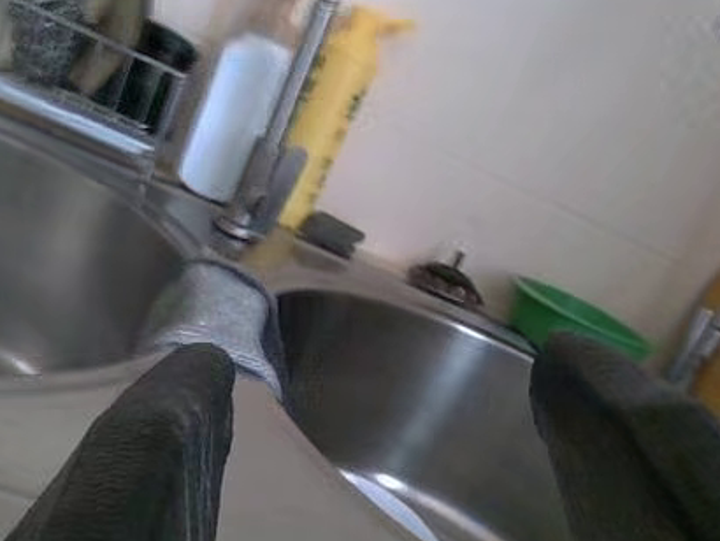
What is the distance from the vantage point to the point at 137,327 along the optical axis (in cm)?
44.6

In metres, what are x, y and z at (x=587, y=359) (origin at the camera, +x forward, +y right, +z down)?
(0.091, 0.029, 0.011)

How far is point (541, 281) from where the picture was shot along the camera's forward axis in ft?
2.357

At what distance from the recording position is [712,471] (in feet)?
0.212

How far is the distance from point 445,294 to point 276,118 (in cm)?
22.4

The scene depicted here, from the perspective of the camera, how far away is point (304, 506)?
0.238m

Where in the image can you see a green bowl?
[575, 318]

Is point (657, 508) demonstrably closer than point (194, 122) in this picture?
Yes

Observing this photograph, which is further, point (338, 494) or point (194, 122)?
point (194, 122)

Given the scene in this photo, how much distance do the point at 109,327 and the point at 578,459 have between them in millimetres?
437

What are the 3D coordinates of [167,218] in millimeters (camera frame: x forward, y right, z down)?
(499, -137, -36)

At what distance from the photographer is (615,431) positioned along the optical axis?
0.246 feet

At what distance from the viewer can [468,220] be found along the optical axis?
683 mm

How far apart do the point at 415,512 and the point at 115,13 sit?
0.445 meters

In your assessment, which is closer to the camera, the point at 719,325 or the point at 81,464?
the point at 81,464

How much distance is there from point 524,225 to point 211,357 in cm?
62.7

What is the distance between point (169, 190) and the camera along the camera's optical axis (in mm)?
549

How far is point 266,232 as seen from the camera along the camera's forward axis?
53.0cm
